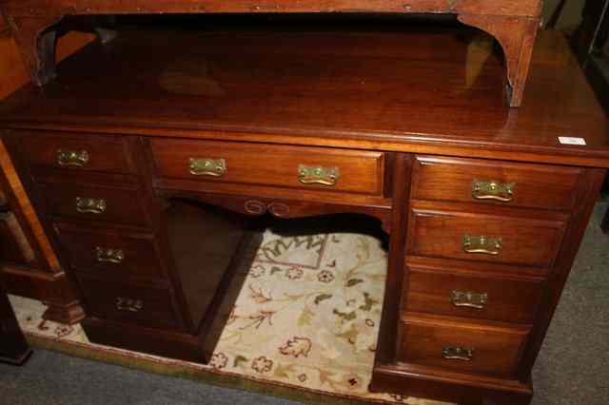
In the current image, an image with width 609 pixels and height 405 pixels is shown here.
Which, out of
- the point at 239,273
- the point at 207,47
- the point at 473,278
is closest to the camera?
the point at 473,278

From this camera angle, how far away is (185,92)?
1.29 m

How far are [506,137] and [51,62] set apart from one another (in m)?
1.26

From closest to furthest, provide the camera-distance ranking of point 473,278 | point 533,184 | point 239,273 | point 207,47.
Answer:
point 533,184, point 473,278, point 207,47, point 239,273

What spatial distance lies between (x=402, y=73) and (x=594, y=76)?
1308 millimetres

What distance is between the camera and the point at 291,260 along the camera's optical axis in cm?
216

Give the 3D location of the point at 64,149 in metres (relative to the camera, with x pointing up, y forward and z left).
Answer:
(0.14, 1.33, 0.65)

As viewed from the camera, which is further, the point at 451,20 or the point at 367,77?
the point at 451,20

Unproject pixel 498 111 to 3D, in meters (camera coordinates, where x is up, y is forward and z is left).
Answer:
(0.21, 1.13, -0.45)

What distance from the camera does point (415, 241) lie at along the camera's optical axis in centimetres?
125

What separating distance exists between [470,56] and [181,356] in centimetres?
138

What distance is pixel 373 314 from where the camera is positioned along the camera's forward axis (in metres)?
1.90

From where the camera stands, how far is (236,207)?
1.31 m

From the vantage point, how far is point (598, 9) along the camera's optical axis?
82.9 inches

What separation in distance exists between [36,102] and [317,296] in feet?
3.97

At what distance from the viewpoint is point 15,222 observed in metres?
1.76

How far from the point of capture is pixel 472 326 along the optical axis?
4.53 ft

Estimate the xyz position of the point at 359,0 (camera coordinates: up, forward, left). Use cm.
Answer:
(45, 109, -12)

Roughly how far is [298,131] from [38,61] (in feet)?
2.64

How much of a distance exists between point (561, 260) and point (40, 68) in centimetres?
148

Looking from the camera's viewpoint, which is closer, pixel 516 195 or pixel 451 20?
pixel 516 195

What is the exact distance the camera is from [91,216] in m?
1.46
